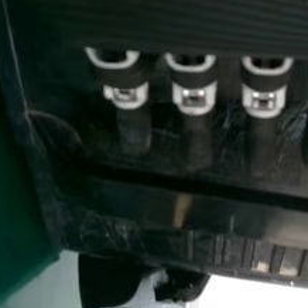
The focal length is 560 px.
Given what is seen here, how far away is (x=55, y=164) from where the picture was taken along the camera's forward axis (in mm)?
262

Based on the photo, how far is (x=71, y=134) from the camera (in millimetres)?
261

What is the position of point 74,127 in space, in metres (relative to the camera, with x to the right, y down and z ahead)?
(-0.037, -0.012, 0.258)

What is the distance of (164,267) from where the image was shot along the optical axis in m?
0.35

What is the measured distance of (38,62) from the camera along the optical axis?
0.24m

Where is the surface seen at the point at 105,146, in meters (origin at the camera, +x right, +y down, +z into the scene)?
(-0.023, -0.004, 0.256)

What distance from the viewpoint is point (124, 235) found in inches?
12.48

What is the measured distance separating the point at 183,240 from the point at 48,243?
0.11 meters

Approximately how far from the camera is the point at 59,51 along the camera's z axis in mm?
230

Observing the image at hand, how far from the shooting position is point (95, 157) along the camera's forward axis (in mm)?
261

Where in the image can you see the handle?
(260, 221)

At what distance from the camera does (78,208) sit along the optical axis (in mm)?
303
